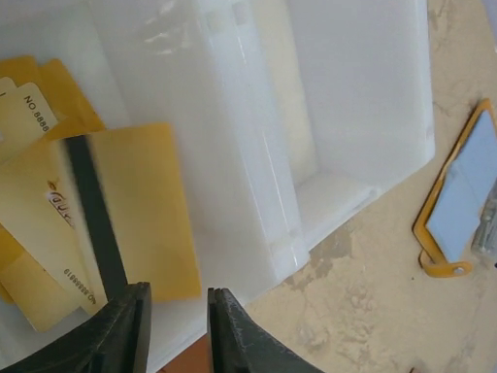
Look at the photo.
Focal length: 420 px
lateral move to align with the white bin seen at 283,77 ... 6.0 centimetres to the right
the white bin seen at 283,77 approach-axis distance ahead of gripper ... 16.0 centimetres
